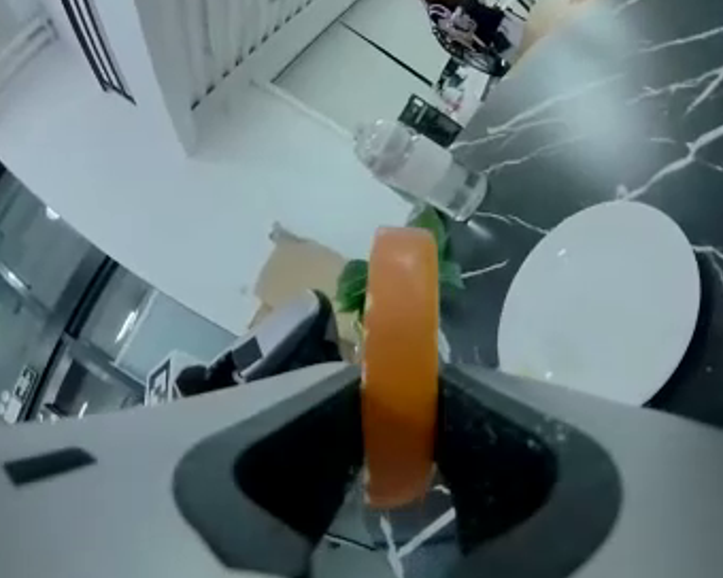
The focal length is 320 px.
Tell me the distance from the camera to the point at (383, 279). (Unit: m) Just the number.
0.10
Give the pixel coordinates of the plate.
(602, 298)
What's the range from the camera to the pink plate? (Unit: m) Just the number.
No pink plate in this image.
